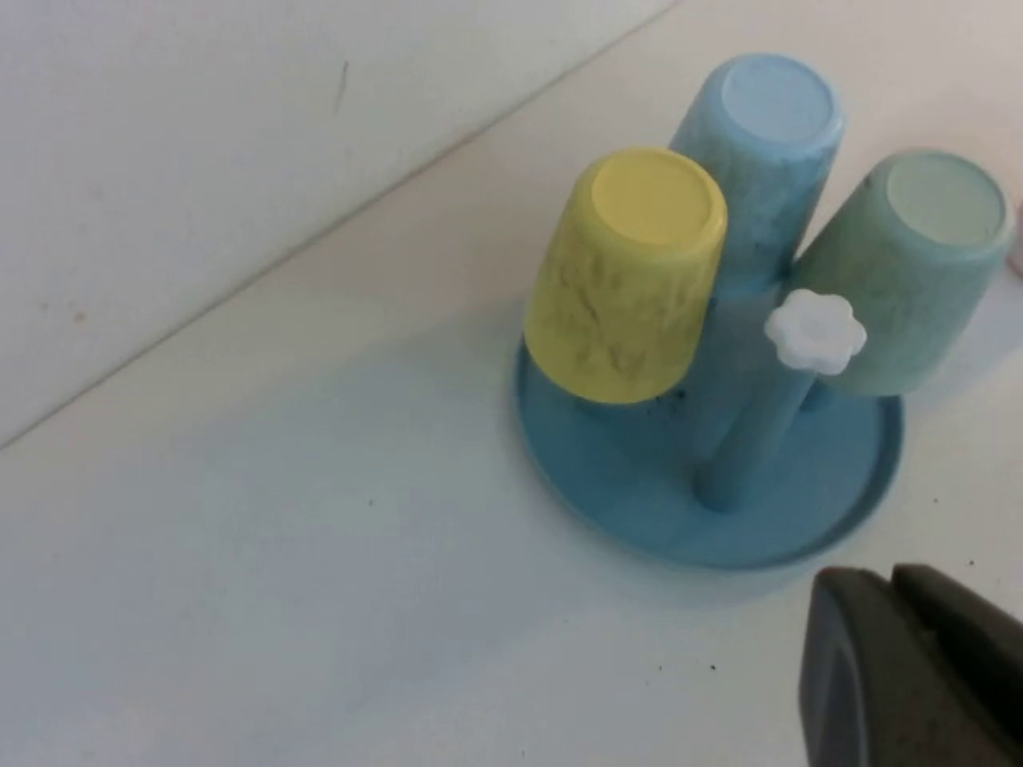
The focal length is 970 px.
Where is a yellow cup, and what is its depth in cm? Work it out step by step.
Position in the image: (616, 310)
Edge pixels: (589, 398), (667, 151)
Size in the image = √((667 − 589)² + (398 − 151)²) = 259 px
Physical size ≈ 10.4 cm
Depth = focal length × physical size ÷ size in the image = 970 × 10.4 ÷ 259 = 38.9 cm
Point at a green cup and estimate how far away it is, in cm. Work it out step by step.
Position in the image: (915, 246)
Edge pixels: (833, 219), (966, 324)
Size in the image = √((966 − 833)² + (324 − 219)²) = 169 px
Physical size ≈ 6.4 cm
Depth = focal length × physical size ÷ size in the image = 970 × 6.4 ÷ 169 = 36.7 cm
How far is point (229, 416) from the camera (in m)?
0.474
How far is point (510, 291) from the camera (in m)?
0.524
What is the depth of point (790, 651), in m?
0.447
